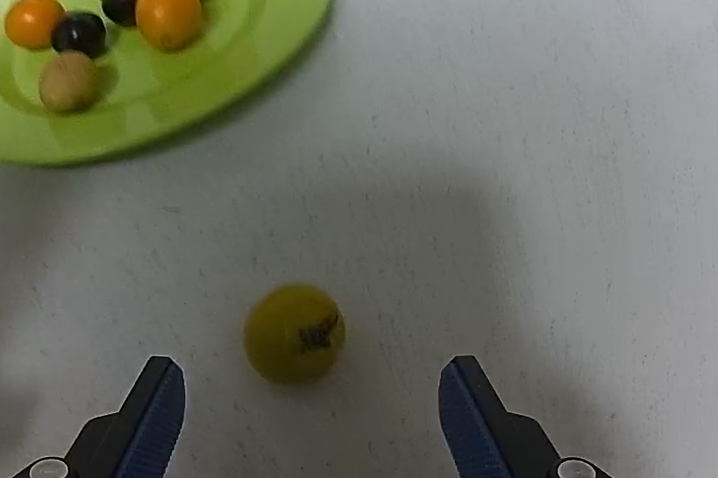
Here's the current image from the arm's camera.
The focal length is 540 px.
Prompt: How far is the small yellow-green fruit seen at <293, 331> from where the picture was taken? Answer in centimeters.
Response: 14

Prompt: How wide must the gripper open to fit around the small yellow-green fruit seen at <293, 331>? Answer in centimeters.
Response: 3

